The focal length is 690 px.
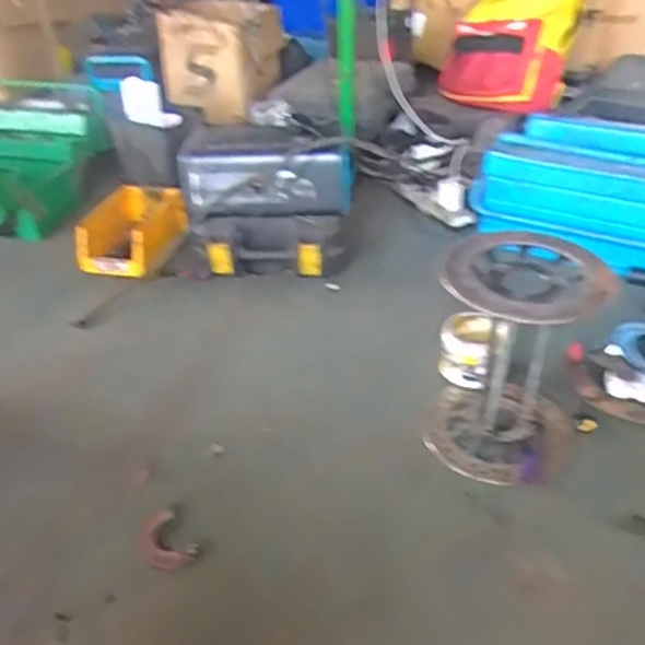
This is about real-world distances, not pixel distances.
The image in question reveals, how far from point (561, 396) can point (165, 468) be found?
0.601 metres

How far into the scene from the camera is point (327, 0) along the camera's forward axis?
149.7cm

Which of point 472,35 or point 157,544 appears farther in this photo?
point 472,35

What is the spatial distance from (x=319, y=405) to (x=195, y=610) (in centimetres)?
41.1

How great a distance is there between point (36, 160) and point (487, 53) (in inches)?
46.11

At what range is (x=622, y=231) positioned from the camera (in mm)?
1319

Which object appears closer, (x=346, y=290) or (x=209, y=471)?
(x=209, y=471)

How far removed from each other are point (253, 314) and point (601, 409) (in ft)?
2.198

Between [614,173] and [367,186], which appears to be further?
[367,186]

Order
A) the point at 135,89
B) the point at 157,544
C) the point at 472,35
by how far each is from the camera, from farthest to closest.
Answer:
the point at 472,35
the point at 135,89
the point at 157,544

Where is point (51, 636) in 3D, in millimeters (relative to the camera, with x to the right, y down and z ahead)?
(-305, 354, 774)

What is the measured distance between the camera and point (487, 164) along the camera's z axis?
4.622 feet

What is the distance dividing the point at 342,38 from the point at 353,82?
0.125 m

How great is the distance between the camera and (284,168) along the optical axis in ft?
4.211

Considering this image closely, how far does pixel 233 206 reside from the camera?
133.4 cm

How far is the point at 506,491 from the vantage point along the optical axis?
3.054 ft

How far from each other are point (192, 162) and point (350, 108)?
19.87 inches

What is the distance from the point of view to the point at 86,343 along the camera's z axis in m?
1.301

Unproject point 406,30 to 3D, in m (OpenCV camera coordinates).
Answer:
(0.227, -0.792, 1.859)

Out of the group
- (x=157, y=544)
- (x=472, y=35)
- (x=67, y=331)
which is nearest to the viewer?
(x=157, y=544)

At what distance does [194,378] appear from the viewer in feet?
4.560

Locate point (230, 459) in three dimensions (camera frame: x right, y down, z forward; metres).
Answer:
(-0.133, 0.198, 0.990)

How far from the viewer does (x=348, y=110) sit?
161.3cm
